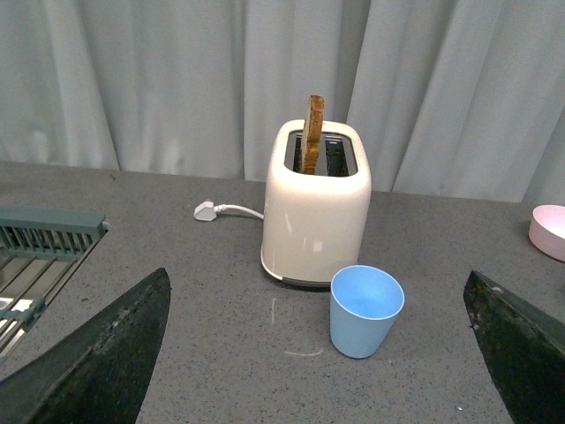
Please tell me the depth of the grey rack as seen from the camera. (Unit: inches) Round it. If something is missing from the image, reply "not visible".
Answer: around 23 inches
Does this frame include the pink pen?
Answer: nope
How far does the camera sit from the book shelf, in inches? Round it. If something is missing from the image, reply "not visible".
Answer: not visible
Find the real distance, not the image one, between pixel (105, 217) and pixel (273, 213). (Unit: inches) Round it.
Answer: around 13 inches
